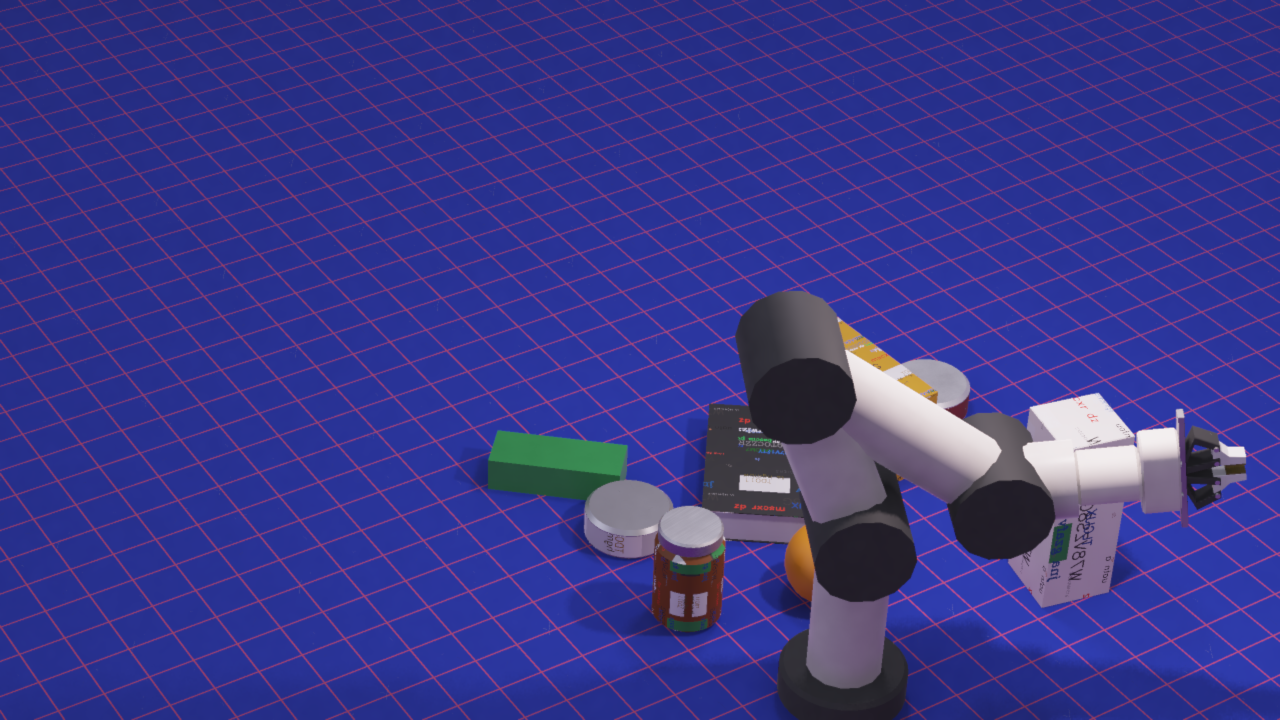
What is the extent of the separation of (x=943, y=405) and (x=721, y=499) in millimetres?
281

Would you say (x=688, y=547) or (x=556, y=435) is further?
(x=556, y=435)

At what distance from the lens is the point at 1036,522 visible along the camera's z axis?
2408mm

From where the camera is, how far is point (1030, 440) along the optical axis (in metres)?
2.455

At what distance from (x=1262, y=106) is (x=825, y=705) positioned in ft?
4.177

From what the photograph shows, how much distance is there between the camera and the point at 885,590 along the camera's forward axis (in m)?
2.403

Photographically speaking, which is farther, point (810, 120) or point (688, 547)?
point (810, 120)

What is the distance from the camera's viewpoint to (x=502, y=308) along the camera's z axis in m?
3.011

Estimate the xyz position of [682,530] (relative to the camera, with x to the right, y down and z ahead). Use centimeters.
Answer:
(3.9, 15.5, 254.6)

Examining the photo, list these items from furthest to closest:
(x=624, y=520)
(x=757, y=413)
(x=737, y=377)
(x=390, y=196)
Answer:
(x=390, y=196) > (x=737, y=377) > (x=624, y=520) > (x=757, y=413)

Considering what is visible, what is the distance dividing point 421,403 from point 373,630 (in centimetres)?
35.3

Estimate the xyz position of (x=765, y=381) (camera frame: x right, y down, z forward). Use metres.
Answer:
(0.101, 0.017, 2.262)

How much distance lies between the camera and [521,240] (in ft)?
10.238

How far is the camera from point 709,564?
2544mm

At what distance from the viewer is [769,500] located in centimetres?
269.9

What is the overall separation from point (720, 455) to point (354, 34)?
38.85 inches

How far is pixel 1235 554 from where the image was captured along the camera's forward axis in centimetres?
271.1

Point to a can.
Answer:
(625, 518)
